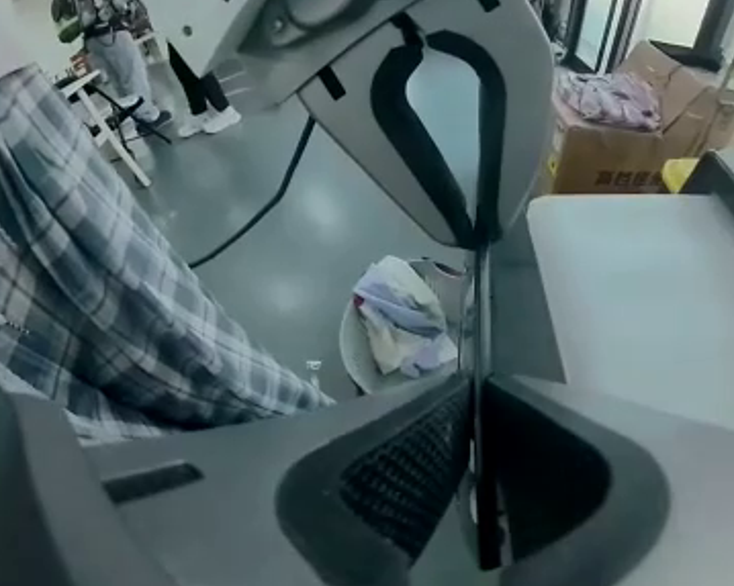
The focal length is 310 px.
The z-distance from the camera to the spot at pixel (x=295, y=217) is 150.4 centimetres.
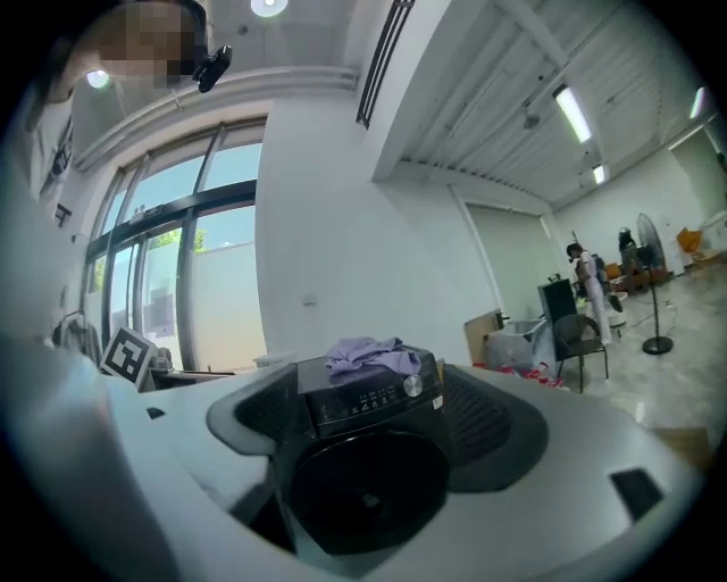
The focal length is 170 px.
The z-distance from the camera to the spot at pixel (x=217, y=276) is 143.7 centimetres.
